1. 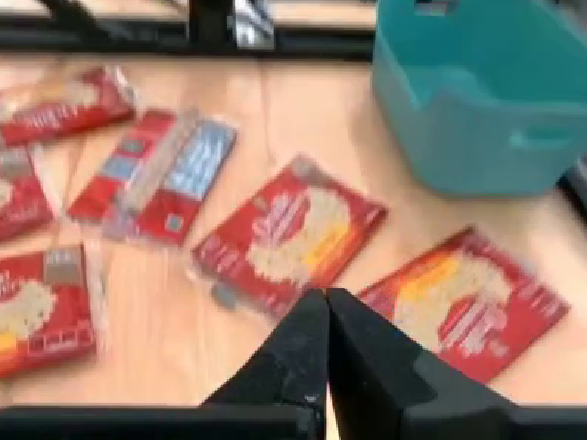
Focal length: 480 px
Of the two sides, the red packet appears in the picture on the right.
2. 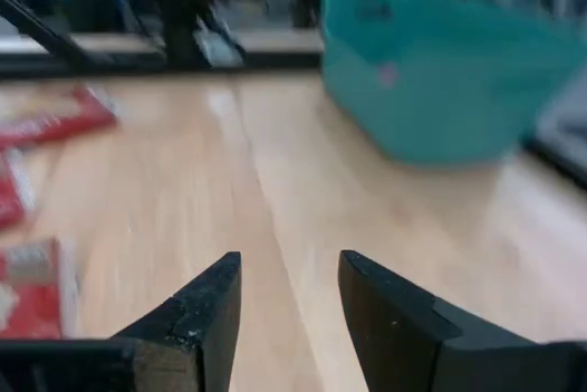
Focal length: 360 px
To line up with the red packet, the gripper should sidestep left.
